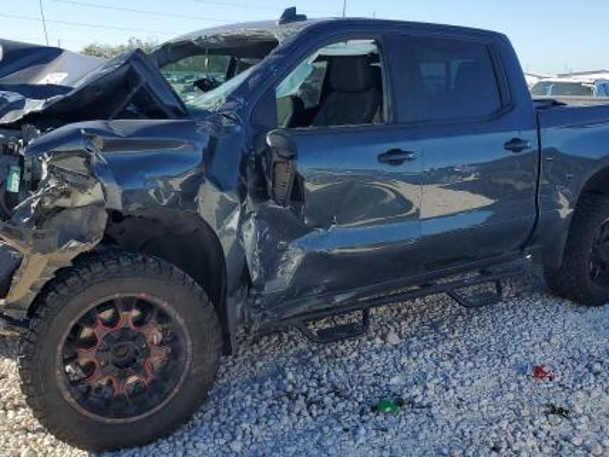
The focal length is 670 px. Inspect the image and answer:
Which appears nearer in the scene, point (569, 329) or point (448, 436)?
point (448, 436)

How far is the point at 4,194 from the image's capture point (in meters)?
3.04

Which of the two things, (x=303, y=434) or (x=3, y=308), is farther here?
(x=303, y=434)

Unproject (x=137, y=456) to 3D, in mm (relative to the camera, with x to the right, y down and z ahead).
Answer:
(-761, 1035, 3009)

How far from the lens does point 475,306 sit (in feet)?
14.1

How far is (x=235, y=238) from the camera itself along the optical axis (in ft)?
10.3

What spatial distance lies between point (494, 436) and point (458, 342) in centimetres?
110

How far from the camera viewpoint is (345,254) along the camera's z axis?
356 cm

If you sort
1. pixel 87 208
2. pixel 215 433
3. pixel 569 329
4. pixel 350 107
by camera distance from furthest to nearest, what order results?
1. pixel 569 329
2. pixel 350 107
3. pixel 215 433
4. pixel 87 208

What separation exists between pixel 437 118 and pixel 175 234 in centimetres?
171

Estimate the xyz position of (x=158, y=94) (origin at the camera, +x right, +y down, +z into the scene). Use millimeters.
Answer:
(-687, -629, 3142)

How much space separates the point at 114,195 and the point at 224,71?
1.37m

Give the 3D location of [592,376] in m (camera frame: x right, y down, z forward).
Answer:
(1.70, 0.87, 3.99)

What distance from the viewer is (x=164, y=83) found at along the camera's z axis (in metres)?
3.18

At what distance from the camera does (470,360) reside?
4133 millimetres

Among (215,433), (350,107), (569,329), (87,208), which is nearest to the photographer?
(87,208)

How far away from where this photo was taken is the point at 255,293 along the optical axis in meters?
3.31

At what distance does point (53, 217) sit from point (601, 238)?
13.2 ft

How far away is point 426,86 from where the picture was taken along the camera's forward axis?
3.94 m

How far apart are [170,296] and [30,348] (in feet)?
2.03

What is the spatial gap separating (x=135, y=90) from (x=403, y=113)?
59.3 inches

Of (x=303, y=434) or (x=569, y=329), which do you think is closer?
(x=303, y=434)

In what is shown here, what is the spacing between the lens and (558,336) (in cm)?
455
